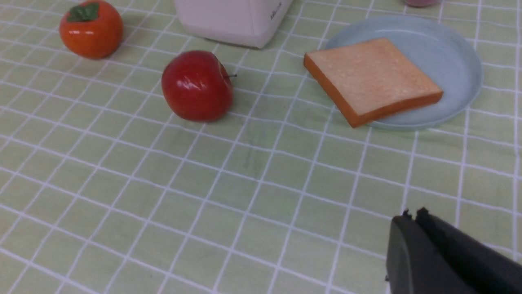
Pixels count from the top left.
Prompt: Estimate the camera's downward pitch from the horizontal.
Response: 53°

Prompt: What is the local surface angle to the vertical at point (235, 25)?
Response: 3°

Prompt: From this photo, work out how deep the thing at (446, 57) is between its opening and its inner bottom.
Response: 1.5 centimeters

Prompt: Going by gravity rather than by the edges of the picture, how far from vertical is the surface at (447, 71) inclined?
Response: 88°

